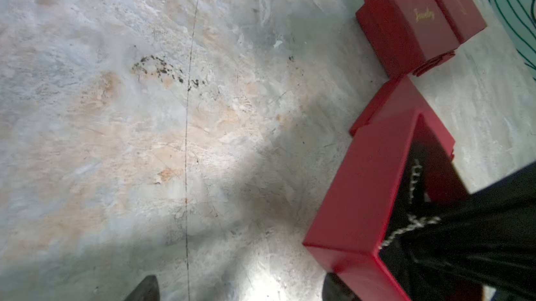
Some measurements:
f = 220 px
gripper centering move for the red jewelry box seen at x=402, y=20 (inches; count right and down as positive): 6, -4
fingertip plane to the red jewelry box seen at x=402, y=20 (inches): 7
